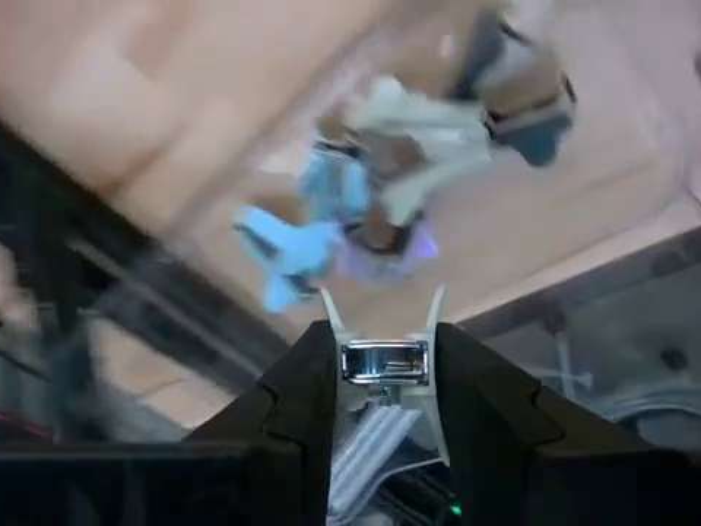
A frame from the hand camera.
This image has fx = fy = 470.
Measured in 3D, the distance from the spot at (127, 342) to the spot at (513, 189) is 10.3 in.
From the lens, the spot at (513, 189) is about 8.7 in away.
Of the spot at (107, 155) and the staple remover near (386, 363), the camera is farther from the spot at (107, 155).
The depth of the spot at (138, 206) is 10.5 in.
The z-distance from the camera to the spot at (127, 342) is 12.5 in.
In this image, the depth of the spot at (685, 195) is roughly 8.2 in.
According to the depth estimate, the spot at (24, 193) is 9.3 in from the camera.
